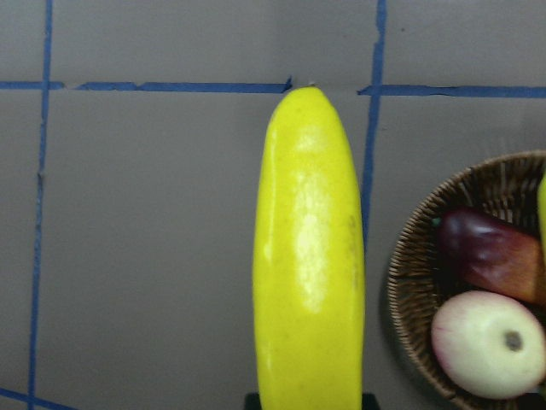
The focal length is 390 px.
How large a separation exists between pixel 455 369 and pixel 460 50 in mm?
278

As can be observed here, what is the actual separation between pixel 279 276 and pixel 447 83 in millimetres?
320

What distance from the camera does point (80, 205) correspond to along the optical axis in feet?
1.57

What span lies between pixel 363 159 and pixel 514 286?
169 millimetres

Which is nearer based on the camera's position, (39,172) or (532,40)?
(532,40)

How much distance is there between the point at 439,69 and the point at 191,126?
259mm

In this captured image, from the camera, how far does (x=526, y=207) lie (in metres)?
0.34

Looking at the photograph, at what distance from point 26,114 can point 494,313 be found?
1.810ft

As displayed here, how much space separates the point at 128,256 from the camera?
461 mm

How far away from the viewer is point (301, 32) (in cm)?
40.3

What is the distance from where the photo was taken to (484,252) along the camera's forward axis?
0.31 metres

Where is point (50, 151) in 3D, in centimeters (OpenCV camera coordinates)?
(-27.6, -6.4, 48.7)

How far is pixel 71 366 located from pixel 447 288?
445 millimetres

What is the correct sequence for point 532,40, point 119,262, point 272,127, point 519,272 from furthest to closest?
1. point 119,262
2. point 532,40
3. point 519,272
4. point 272,127

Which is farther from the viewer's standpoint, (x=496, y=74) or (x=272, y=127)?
(x=496, y=74)

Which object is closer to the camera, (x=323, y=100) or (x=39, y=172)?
(x=323, y=100)

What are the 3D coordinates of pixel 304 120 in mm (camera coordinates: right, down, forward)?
(11, -31, 145)

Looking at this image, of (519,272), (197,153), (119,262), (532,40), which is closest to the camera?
(519,272)

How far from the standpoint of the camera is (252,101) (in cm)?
41.8

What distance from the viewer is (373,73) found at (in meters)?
0.39

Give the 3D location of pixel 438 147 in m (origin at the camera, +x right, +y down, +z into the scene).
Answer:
(0.155, -0.053, 0.370)

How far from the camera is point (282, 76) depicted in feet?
1.34

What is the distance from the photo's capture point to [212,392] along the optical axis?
43.6 cm
